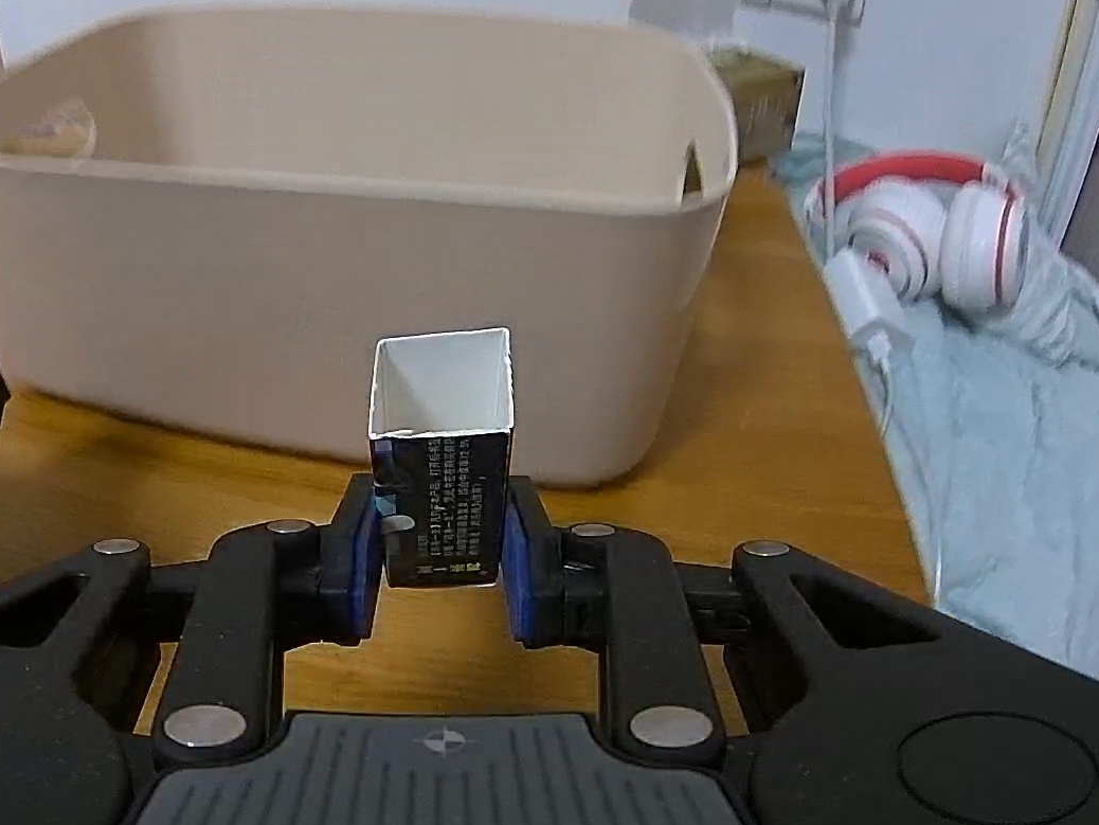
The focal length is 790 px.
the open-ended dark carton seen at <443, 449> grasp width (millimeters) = 21
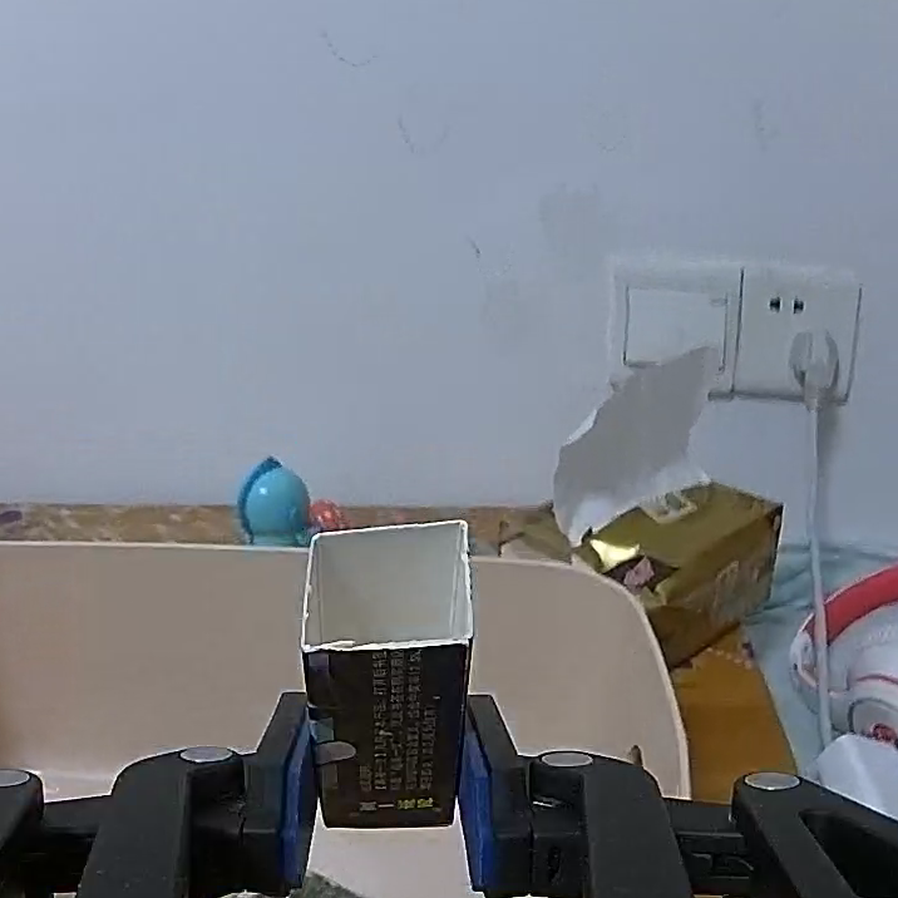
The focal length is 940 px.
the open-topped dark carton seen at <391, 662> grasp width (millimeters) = 21
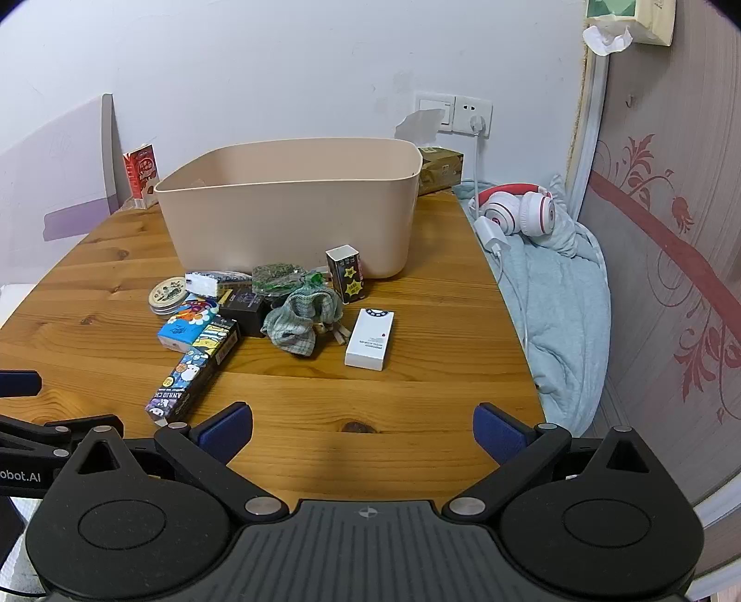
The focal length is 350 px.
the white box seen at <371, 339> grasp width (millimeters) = 31
